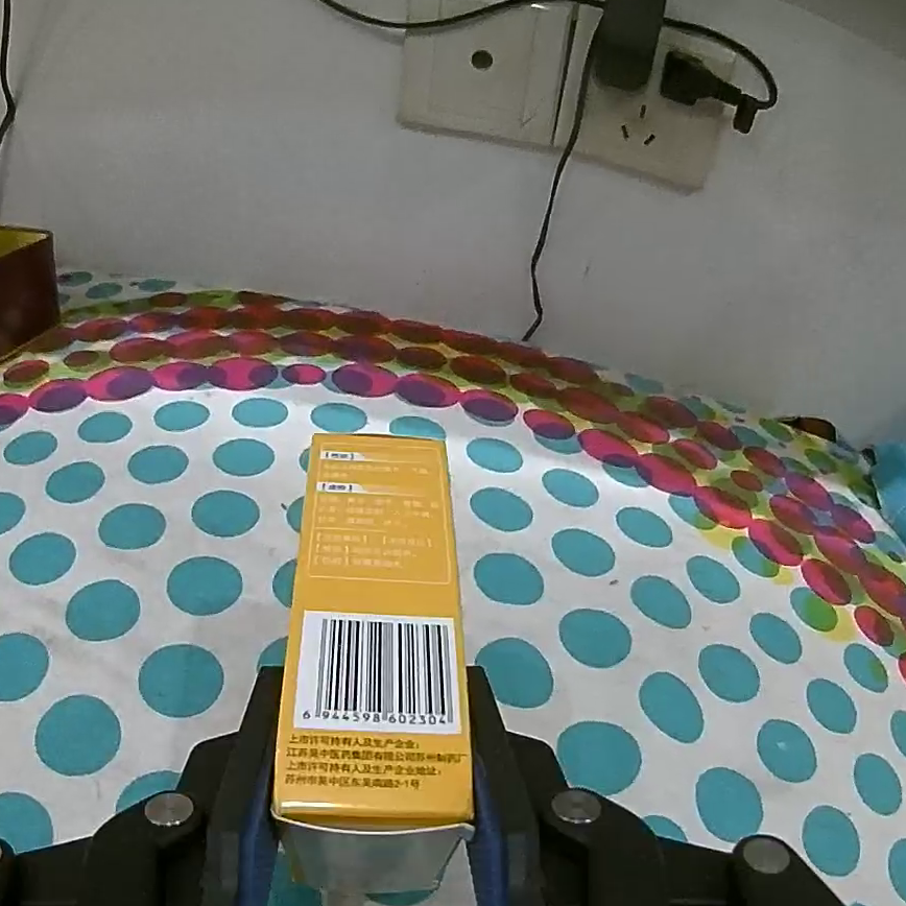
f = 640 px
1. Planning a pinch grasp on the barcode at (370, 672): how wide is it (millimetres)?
I'd estimate 25 mm.
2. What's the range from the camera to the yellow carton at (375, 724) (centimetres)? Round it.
9 cm.
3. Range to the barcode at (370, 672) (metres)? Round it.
The depth is 0.10 m.
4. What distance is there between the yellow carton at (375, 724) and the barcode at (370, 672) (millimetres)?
It comes to 9 mm.
